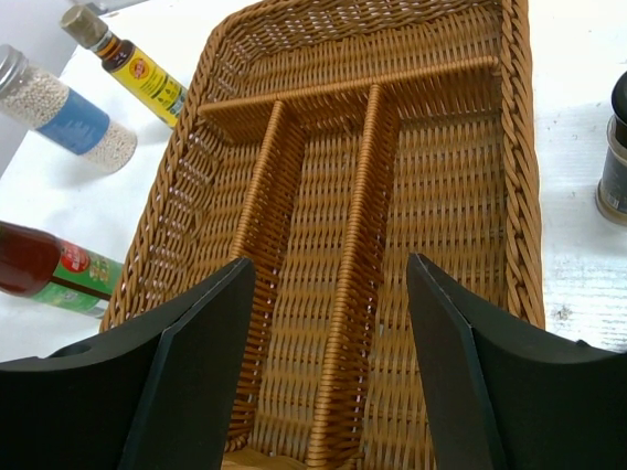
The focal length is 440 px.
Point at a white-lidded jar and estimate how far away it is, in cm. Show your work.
Position in the image: (27, 94)
Edges: (40, 132), (71, 88)
Apparent size = √((71 − 40)² + (132 − 88)²) = 54 px
True size ≈ 5.5 cm
Depth = focal length × true size ÷ apparent size = 440 × 5.5 ÷ 54 = 44.8 cm
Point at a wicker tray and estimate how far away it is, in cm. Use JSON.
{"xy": [353, 134], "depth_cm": 36.7}
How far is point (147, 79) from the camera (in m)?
0.419
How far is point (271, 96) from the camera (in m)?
0.352
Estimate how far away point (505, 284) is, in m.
0.225
